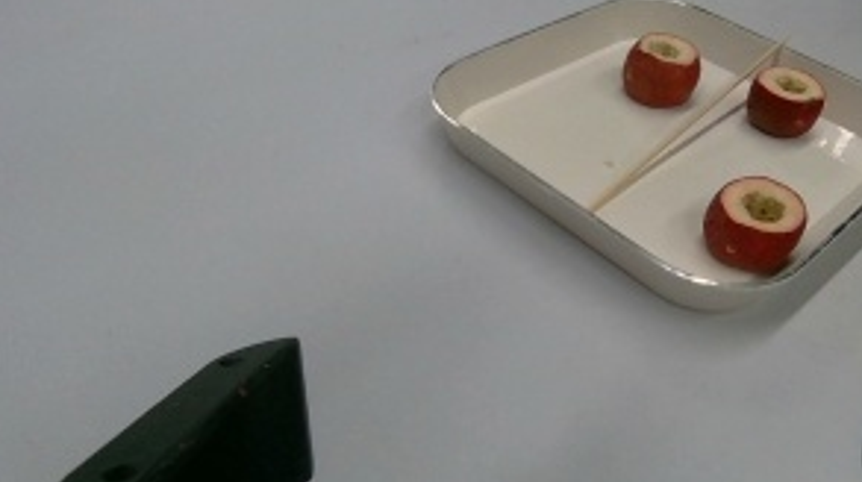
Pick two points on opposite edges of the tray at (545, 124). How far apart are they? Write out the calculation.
Actual size: about 15.5 cm
Edges: (527, 33), (856, 248)
Apparent size = sqrt((856 - 527)^2 + (248 - 33)^2) = 393 px
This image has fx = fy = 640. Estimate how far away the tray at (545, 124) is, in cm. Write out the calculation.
Distance from the camera = focal length * actual size / apparent size = 640 * 15.5 / 393 = 25.2 cm
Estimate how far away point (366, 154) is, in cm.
23.6
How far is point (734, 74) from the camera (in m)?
0.289
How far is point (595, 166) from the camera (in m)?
0.236
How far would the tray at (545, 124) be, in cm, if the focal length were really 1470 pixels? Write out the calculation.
Distance from the camera = focal length * actual size / apparent size = 1470 * 15.5 / 393 = 58.0 cm
